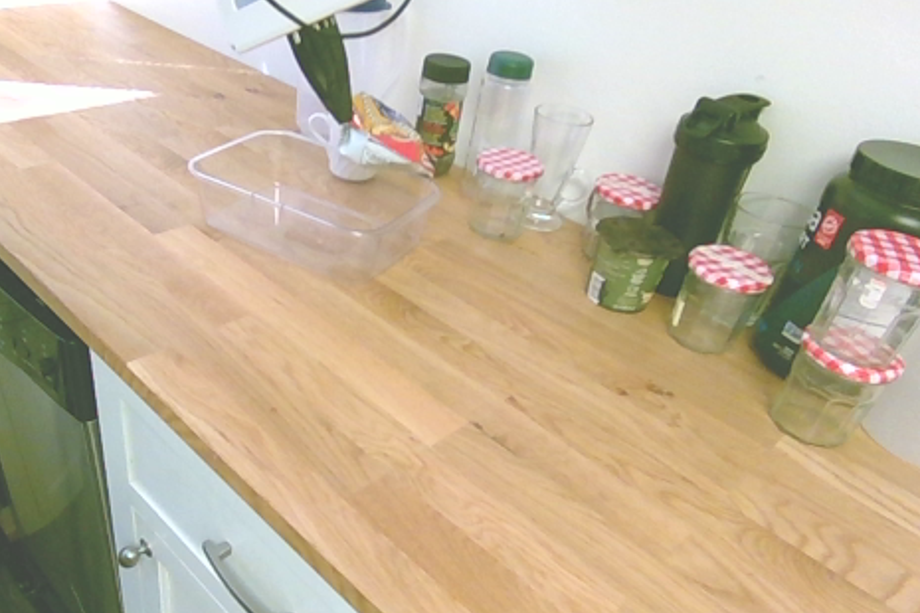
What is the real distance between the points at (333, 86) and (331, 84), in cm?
0.3
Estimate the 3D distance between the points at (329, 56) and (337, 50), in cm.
1.0
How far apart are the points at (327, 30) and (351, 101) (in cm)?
7.3
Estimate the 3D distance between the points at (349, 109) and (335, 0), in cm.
10.6
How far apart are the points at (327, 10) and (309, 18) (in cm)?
2.4
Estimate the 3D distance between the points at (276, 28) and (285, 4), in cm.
2.8
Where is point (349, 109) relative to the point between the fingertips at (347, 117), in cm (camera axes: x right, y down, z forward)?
0.2, -0.5, -1.0
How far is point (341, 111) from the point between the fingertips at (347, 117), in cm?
1.5
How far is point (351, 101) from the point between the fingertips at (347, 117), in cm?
1.7
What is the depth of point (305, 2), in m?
0.74
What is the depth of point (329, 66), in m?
0.77
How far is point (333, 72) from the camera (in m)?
0.77
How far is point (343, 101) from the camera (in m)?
0.78
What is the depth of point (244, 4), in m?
0.78
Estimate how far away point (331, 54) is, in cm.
76.1
